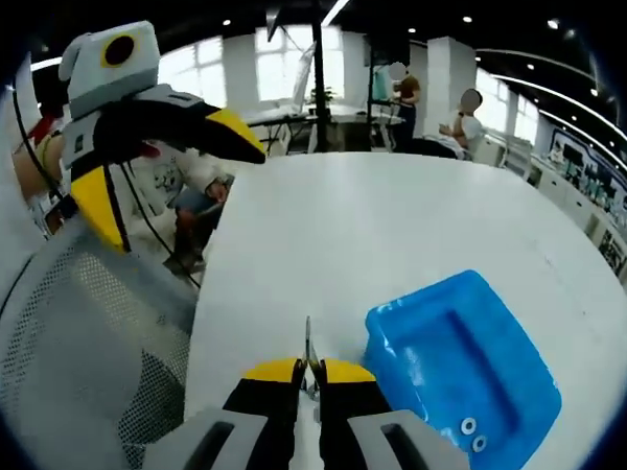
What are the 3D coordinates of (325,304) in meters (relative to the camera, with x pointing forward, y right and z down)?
(0.209, 0.012, 0.068)

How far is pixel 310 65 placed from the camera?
0.51 metres

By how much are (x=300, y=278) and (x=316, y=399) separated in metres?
0.13

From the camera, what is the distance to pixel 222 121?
0.12 meters

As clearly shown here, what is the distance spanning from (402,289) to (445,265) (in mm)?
80

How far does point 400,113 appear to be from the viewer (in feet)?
6.28

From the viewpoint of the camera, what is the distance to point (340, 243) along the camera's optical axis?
0.931 ft

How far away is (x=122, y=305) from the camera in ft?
0.46

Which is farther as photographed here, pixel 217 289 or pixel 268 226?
pixel 268 226

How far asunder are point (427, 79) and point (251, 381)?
4623 mm

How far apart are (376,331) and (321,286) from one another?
10.5 centimetres

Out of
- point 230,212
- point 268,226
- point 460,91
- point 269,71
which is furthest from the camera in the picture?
point 269,71

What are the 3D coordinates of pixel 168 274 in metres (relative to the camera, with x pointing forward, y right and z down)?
(0.194, -0.152, 0.039)

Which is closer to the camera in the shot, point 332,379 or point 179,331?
point 332,379

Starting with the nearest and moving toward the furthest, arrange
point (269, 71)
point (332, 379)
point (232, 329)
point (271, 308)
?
point (332, 379) → point (232, 329) → point (271, 308) → point (269, 71)

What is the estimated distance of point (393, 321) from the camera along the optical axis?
153 mm

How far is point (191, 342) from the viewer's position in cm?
16.9

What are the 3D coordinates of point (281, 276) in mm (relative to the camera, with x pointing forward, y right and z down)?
(241, -35, 46)

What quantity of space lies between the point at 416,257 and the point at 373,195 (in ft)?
0.56

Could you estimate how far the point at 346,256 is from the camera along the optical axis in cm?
26.5

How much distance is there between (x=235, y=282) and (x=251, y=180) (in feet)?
0.99

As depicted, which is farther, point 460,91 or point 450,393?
point 460,91

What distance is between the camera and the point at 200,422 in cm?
4.0
